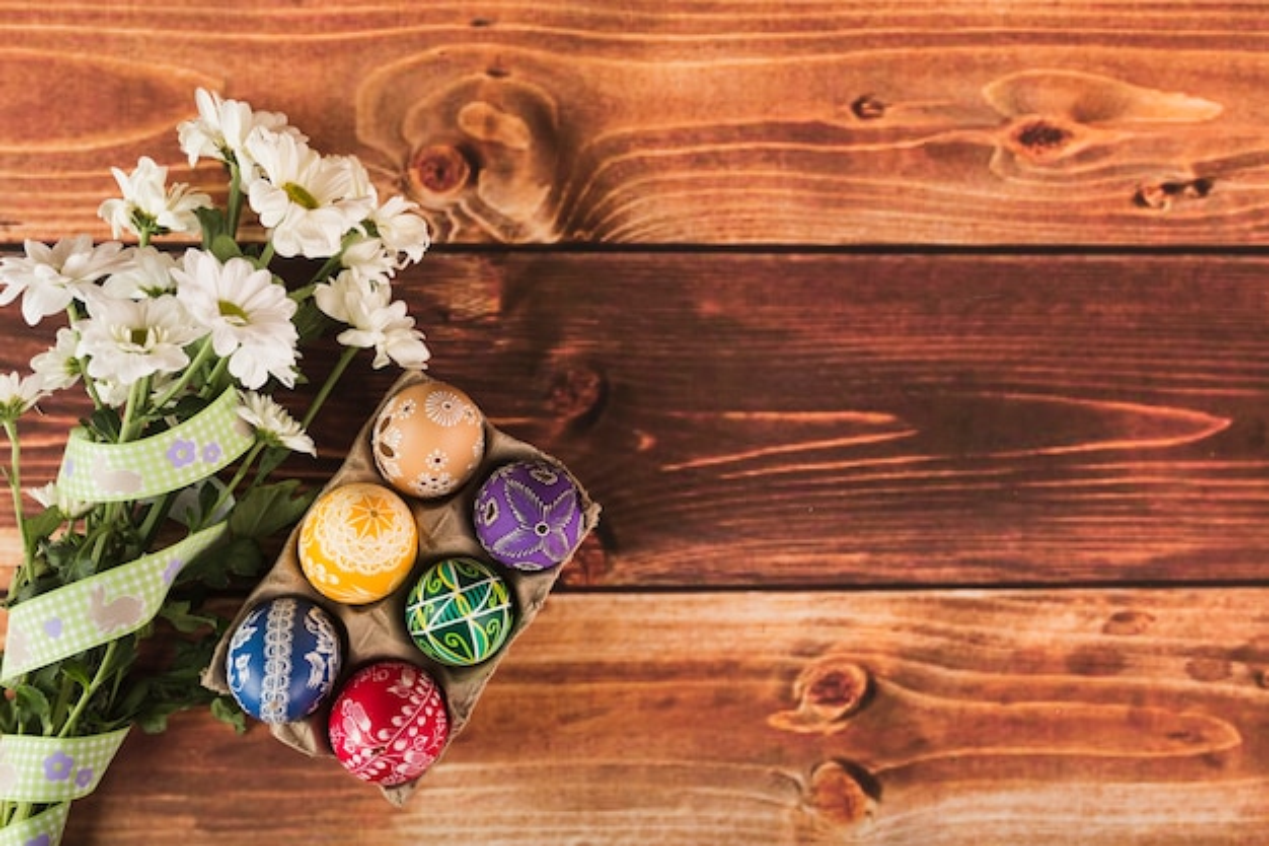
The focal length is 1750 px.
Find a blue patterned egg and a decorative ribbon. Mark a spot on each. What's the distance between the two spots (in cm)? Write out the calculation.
Blue patterned egg: at (284, 660), depth ≈ 64.8 cm
Decorative ribbon: at (157, 457), depth ≈ 63.7 cm
Offset in the image plane ≈ 8.7 cm
Depth offset = 64.8 - 63.7 = 1.1 cm
Distance = √(offset in the image plane² + depth offset²) = √(8.7² + 1.1²) = 8.8 cm
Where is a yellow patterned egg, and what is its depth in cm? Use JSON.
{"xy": [357, 542], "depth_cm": 65.6}
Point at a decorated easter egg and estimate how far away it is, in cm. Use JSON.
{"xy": [388, 723], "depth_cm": 65.4}
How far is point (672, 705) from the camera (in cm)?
73.9
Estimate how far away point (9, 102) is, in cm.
72.4
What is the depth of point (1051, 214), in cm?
75.7
